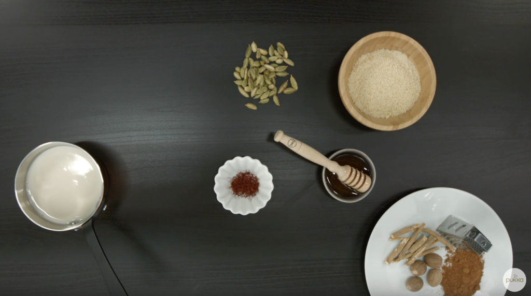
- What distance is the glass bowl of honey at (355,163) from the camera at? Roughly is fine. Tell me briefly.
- Looks like 21 inches.
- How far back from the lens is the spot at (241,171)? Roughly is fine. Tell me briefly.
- About 21 inches.
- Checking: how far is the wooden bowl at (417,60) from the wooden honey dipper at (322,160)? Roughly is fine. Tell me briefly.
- roughly 8 inches
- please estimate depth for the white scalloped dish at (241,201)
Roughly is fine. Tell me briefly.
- Close to 20 inches.
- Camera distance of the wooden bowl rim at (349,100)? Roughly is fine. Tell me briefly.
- 19 inches or so.
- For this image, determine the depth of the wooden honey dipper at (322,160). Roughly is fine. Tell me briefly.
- Roughly 19 inches.
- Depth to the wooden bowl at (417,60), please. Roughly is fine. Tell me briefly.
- That's 20 inches.
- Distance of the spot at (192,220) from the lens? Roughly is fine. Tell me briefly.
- It's about 21 inches away.
